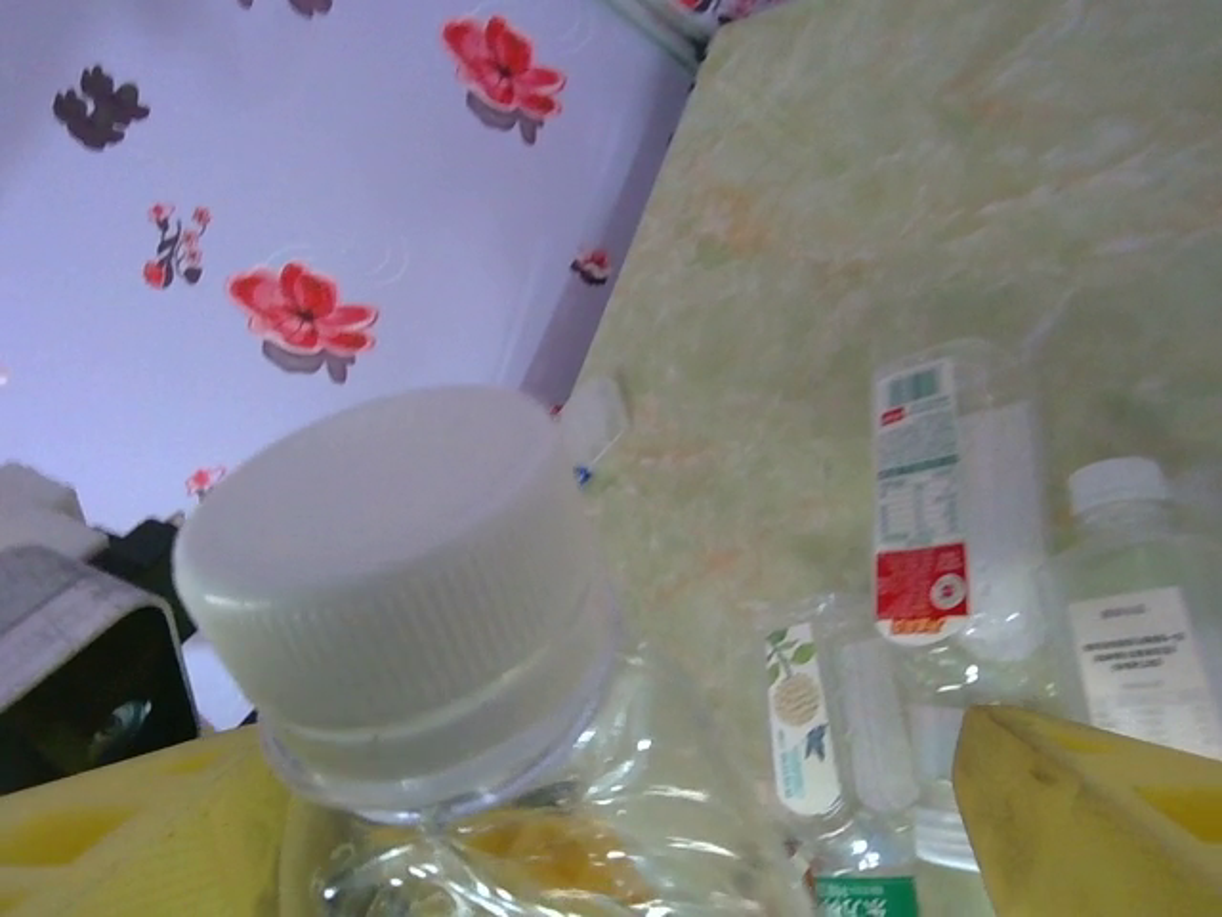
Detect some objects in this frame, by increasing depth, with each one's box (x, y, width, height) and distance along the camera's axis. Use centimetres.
1. clear bottle with label: [1041, 457, 181, 301], 23.3 cm
2. clear bottle with label: [873, 340, 183, 533], 28.3 cm
3. clear bottle with label: [756, 596, 160, 321], 29.2 cm

